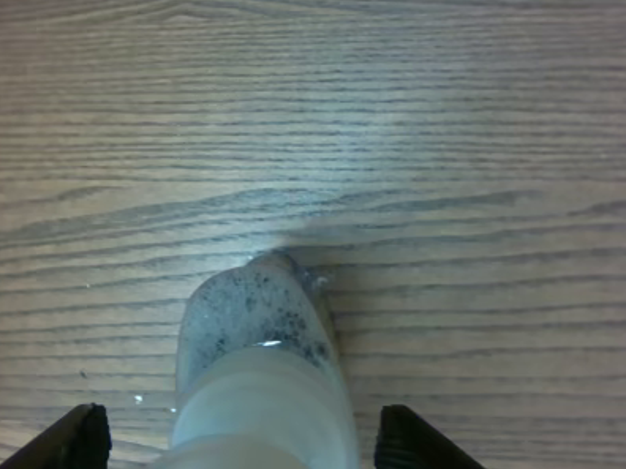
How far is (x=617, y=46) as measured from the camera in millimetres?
241

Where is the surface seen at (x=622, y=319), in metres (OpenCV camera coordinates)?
(0.130, 0.037, 0.239)

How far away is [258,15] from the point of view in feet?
0.789

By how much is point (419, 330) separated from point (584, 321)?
6.9 cm

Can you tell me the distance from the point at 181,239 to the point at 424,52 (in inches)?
5.49

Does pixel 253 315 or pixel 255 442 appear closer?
pixel 255 442

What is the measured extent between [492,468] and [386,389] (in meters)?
0.057

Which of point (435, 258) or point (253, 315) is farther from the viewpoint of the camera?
point (435, 258)

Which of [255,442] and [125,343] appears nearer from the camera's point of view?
[255,442]

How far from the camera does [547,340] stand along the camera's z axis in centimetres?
23.9

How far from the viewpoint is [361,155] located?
240mm

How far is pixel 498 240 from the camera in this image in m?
0.240

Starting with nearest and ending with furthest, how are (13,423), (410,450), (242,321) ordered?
(410,450), (242,321), (13,423)

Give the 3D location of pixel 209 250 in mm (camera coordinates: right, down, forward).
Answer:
(-49, 8, 240)

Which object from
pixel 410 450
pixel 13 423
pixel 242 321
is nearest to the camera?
pixel 410 450

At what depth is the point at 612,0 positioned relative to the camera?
0.241m

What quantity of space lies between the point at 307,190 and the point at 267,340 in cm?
11.2

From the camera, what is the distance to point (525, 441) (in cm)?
23.9

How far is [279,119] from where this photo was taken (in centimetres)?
24.0

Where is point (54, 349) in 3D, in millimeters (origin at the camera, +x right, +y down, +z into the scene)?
(-129, 58, 239)

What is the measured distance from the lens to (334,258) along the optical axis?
24.0 centimetres

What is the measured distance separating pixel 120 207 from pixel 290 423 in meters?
0.168

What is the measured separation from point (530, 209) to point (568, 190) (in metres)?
0.017
